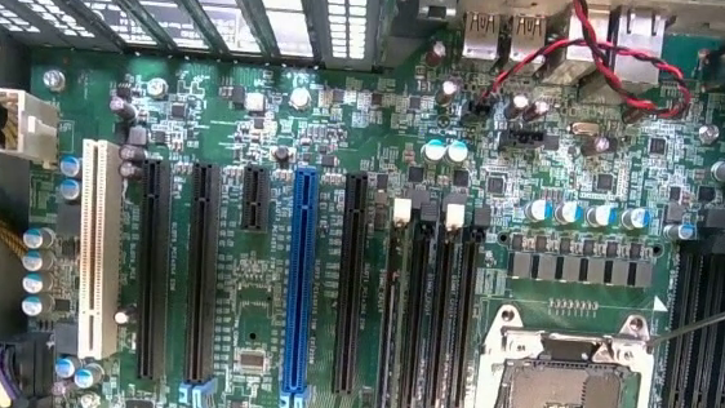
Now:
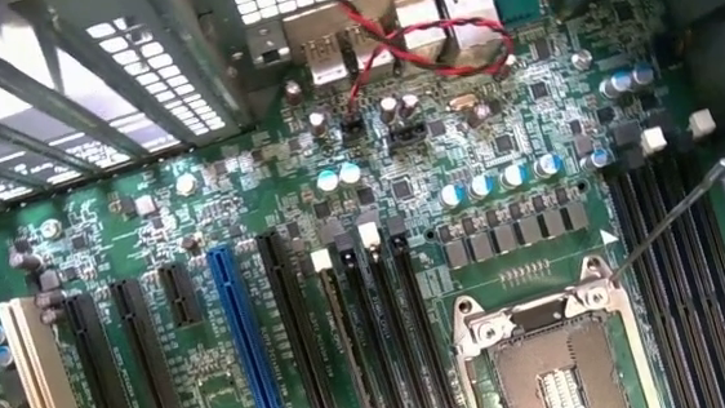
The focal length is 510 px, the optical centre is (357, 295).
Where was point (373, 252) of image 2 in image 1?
[449, 233]
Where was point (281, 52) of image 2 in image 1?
[448, 12]
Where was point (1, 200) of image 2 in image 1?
[122, 41]
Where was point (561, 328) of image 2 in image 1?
[584, 369]
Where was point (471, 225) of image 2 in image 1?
[544, 244]
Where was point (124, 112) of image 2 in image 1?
[286, 7]
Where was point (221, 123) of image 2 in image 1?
[361, 54]
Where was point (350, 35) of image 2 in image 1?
[513, 22]
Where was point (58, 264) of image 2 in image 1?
[151, 123]
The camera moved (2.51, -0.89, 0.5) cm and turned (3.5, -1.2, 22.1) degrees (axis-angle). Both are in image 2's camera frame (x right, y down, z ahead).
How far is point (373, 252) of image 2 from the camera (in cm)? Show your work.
Match in image 1: (449, 233)
Lens distortion: small
Corrected for the turn = (449, 233) rotated by (-3.5, 1.2, -22.1) degrees = (435, 232)
Disparity in x = 435 - 373 = 62 px
Pixels from centre = 435 - 357 = 78 px
Depth = (focal length × move right - pixels from centre × move ahead) / disparity = (510 × 2.51 - 78 × 0.5) / 62 = (1280.1 - 39) / 62 = 1241.1 / 62 = 20.0 cm
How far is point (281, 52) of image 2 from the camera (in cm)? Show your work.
Match in image 1: (448, 12)
Lens distortion: small
Corrected for the turn = (448, 12) rotated by (-3.5, 1.2, -22.1) degrees = (352, 36)
Disparity in x = 352 - 281 = 71 px
Pixels from centre = 352 - 357 = -5 px
Depth = (focal length × move right - pixels from centre × move ahead) / disparity = (510 × 2.51 - (-5) × 0.5) / 71 = (1280.1 - (-2.5)) / 71 = 1282.6 / 71 = 18.1 cm
